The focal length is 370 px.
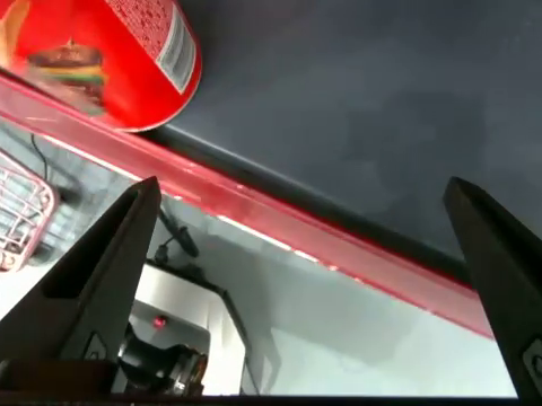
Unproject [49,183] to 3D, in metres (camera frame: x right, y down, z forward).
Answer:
(-0.672, -0.059, 1.134)

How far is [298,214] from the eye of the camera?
0.186 m

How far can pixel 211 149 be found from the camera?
0.604ft

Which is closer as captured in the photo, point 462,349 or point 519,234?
point 519,234

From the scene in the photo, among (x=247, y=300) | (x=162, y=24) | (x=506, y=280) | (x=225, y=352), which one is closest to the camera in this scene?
(x=506, y=280)

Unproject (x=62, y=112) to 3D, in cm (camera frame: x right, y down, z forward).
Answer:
(-11.2, -4.9, 20.2)

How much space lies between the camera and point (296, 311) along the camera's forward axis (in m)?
1.091

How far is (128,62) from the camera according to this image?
0.130 m

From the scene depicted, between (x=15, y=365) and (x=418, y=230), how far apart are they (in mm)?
163

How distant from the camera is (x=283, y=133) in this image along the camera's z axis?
0.185m

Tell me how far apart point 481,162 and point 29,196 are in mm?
1266

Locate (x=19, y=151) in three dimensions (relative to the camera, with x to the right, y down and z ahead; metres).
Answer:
(-0.762, -0.155, 1.136)

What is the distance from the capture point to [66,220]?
1.162 m

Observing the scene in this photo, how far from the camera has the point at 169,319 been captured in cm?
91.9

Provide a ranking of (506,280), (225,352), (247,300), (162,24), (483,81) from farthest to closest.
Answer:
(247,300) → (225,352) → (483,81) → (162,24) → (506,280)

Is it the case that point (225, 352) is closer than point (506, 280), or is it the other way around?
point (506, 280)

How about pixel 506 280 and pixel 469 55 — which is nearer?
pixel 506 280

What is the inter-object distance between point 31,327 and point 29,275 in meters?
1.292

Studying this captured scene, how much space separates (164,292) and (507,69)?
888 millimetres

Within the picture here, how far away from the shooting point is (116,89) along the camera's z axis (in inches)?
5.49

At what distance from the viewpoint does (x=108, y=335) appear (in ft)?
0.290

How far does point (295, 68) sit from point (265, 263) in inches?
36.13

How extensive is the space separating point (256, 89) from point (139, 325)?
88.4 centimetres
